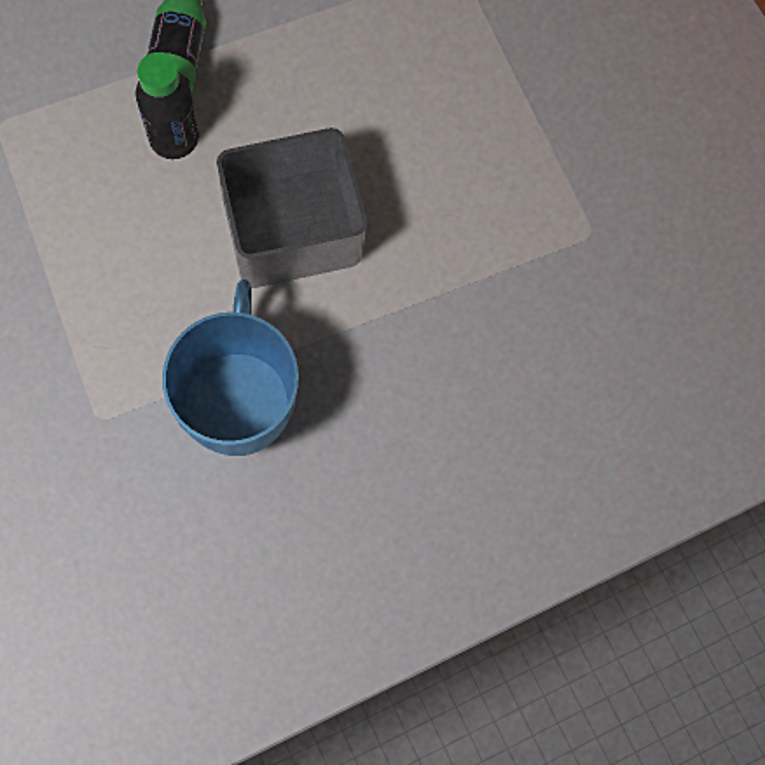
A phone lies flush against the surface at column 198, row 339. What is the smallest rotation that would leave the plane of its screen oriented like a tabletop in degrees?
about 87°
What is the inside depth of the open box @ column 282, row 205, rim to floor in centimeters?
about 6.5 cm
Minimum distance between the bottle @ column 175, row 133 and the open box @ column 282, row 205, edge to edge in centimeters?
about 4.6 cm
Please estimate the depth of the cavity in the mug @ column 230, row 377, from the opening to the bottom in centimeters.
about 8.4 cm
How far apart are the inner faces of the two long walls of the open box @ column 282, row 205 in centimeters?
about 8.4 cm
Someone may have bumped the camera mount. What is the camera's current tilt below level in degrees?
about 76°
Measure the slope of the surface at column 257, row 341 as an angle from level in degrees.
about 86°
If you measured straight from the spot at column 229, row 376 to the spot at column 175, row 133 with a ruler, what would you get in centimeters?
about 19.8 cm
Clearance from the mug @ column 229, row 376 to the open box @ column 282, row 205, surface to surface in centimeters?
about 1.3 cm
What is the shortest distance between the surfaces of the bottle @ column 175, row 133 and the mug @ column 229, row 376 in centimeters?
about 13.9 cm
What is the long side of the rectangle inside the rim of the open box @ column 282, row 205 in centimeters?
about 9.4 cm
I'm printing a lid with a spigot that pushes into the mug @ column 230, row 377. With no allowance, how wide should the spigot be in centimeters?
about 9.0 cm
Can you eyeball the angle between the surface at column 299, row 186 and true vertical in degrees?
about 89°
